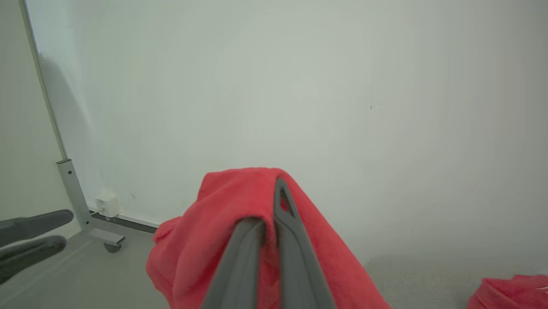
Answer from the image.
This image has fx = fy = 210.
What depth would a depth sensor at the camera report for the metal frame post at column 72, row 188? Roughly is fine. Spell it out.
Seventy-four centimetres.
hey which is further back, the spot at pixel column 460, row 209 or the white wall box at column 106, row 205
The white wall box at column 106, row 205.
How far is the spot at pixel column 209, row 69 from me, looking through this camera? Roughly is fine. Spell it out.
Fifty-nine centimetres.
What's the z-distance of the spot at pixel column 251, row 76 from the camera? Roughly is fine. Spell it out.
Fifty-seven centimetres.
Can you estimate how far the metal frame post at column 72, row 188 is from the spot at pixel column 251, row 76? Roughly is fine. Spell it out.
Seventy-seven centimetres.
